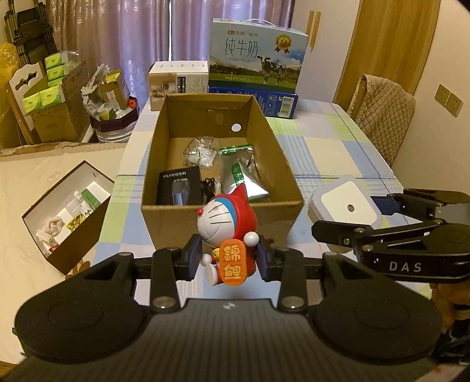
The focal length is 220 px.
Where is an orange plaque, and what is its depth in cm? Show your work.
Location: (232, 255)
Endpoints: (219, 263), (246, 261)
Size in the image = √((246 - 219)² + (263 - 261)²) = 27 px
True size ≈ 1.6 cm
Depth = focal length · true size / size in the image = 220 · 1.6 / 27 = 13.0 cm
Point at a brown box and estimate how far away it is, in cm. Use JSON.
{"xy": [186, 117], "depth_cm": 50.5}
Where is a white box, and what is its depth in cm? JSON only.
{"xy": [169, 77], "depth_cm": 55.3}
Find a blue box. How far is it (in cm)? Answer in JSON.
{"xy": [275, 104], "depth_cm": 63.8}
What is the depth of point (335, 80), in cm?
80.6
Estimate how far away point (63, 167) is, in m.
0.790
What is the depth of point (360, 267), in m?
0.075
